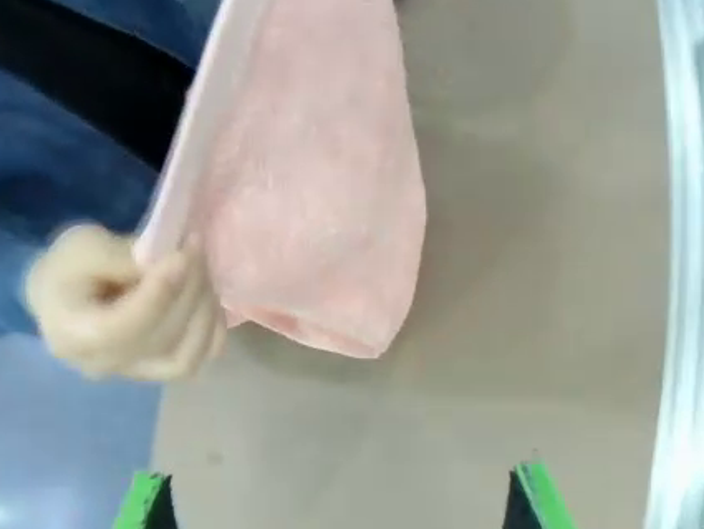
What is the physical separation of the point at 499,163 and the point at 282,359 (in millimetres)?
336

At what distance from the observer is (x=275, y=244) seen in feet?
1.306

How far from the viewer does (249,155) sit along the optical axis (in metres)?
0.358

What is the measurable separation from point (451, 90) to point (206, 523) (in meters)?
0.610

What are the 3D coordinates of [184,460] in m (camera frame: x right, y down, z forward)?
(-0.213, 0.246, 0.714)

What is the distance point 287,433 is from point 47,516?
1841 mm

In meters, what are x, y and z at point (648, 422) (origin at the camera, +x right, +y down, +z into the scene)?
(0.290, 0.148, 0.522)

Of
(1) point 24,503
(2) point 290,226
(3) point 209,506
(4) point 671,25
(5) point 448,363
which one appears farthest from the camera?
(1) point 24,503

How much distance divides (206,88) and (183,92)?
0.498 m

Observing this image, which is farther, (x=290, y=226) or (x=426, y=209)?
(x=426, y=209)

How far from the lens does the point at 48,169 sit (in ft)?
1.917

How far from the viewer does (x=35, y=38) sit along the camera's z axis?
547mm

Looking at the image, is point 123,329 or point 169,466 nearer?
point 123,329

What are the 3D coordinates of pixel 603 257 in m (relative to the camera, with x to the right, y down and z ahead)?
(0.259, -0.010, 0.583)

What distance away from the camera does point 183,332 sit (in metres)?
0.299

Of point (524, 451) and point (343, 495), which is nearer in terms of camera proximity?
point (524, 451)

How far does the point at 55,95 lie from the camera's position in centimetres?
57.3

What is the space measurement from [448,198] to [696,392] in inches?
14.99

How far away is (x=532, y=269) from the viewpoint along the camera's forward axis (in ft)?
2.003

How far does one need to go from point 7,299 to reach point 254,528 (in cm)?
41.8

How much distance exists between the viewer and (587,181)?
2.007 feet

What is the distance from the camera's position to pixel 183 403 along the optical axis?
0.736 m

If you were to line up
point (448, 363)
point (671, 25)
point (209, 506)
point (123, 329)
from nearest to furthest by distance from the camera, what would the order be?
point (123, 329), point (448, 363), point (209, 506), point (671, 25)
